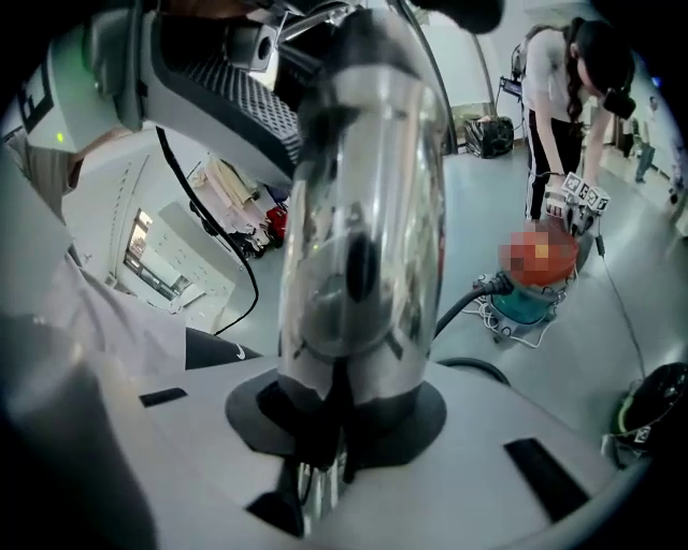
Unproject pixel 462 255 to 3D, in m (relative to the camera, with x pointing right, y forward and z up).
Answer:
(0.809, 0.911, 0.089)

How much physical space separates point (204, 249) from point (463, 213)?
341.6 centimetres

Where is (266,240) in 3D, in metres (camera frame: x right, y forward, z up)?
(-1.007, 2.134, 0.399)

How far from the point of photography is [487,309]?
0.633 meters

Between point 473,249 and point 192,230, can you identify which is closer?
point 473,249

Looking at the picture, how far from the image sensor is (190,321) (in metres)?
2.919

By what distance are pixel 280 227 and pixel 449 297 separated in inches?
76.73

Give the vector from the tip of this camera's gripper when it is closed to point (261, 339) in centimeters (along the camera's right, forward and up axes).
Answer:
(-65.5, 115.5, -56.1)

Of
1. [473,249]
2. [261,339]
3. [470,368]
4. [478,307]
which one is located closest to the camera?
[470,368]

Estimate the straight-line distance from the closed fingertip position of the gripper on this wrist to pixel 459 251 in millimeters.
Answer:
1173

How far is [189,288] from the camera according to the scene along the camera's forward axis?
3606 millimetres

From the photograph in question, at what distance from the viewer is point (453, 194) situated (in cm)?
132.0

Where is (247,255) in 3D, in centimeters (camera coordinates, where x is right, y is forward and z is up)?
(-138.9, 230.0, 20.9)

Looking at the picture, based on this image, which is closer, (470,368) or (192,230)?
(470,368)

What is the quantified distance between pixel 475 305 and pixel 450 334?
0.207 m

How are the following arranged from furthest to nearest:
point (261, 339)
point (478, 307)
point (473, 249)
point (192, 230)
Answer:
point (192, 230) > point (261, 339) > point (473, 249) > point (478, 307)

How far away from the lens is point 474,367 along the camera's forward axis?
530 mm

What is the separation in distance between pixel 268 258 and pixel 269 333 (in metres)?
1.254

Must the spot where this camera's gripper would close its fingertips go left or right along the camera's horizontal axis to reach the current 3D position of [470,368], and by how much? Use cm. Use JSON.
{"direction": "right", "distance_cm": 59.0}

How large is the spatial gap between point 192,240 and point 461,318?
10.840 feet

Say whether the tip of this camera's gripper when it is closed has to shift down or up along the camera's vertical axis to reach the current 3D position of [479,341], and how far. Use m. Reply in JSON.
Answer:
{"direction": "down", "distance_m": 0.288}

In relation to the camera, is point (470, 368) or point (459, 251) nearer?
point (470, 368)

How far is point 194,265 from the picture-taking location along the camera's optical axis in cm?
223.6

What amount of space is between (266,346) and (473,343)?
4.550 feet

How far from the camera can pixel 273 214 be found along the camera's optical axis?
1930mm

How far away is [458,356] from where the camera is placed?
60.1cm

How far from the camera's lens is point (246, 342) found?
52.09 inches
